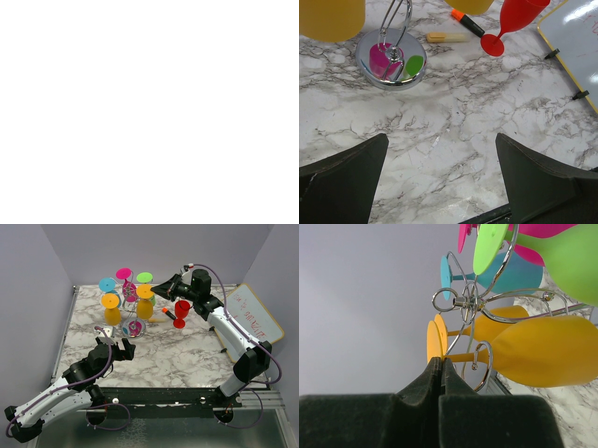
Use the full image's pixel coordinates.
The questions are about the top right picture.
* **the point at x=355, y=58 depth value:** 374 millimetres
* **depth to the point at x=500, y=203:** 375 millimetres
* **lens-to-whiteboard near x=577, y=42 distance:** 528 millimetres
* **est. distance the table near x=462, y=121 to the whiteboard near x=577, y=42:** 430 millimetres
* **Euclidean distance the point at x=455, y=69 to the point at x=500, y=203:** 316 millimetres
